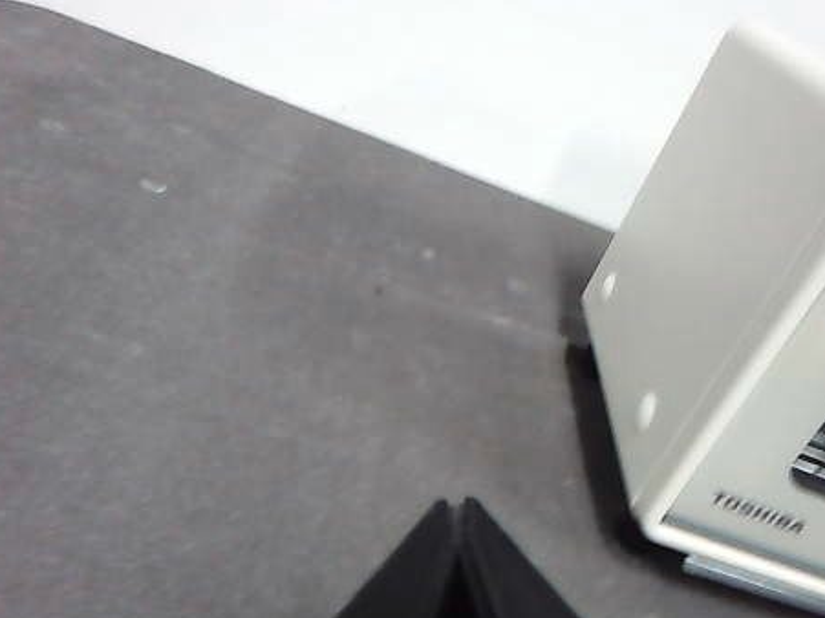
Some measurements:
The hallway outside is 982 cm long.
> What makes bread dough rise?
Gas produced by yeast
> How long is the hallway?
982 cm
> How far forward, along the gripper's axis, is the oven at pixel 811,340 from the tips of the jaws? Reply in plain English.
That'd be 6.7 inches.
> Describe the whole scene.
A mostly empty, worn grey surface with a few pale marks fills much of the view, with a white area behind it. On the right is part of an off-white, boxy appliance with a Toshiba label. A dark, pointed gripper part shows at the bottom.
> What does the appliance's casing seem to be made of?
It seems to be made of painted metal.
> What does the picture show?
A pale Toshiba appliance sits on a dark grey surface, with a dark gripper tip at the bottom edge.
